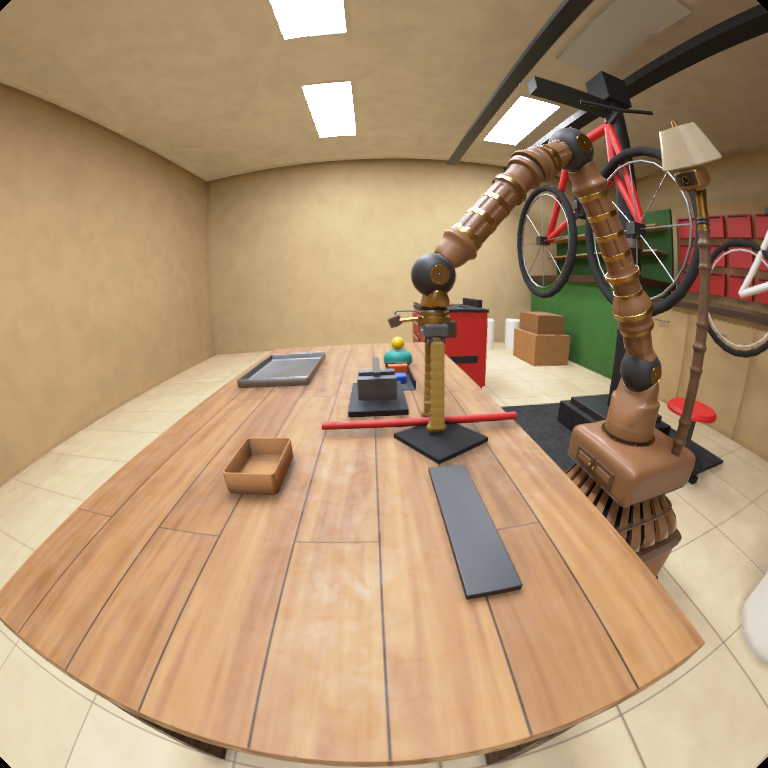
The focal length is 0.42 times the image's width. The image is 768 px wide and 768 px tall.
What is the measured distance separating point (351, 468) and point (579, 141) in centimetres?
93.4

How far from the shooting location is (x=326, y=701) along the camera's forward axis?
0.615ft

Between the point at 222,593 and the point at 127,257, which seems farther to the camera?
the point at 127,257

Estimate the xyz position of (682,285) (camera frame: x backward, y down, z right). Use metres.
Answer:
(-0.970, -0.447, 1.355)

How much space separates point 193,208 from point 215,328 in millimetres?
2619

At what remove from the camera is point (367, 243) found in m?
5.905

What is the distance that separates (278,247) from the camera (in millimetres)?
5837

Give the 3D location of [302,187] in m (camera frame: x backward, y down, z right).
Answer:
(-5.491, -3.929, -1.630)

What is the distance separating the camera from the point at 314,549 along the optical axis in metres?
0.393

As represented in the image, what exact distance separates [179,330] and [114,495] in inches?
219.51

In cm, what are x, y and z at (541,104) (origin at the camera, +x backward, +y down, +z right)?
(-281.8, -377.4, 212.7)

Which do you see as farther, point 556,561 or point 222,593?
point 556,561

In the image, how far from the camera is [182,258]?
4.831 m

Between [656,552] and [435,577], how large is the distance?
1067 millimetres

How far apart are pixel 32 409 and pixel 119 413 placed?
1285 mm

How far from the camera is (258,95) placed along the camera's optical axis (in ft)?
8.846

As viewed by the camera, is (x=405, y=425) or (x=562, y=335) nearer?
(x=405, y=425)

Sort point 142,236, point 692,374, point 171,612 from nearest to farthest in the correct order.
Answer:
point 171,612, point 692,374, point 142,236

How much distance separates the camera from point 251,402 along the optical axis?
0.970 meters

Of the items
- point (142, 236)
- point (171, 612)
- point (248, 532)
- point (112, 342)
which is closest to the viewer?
point (171, 612)

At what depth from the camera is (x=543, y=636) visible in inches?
9.29

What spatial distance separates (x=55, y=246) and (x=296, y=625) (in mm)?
4273

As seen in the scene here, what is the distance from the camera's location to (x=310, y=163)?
5340 mm
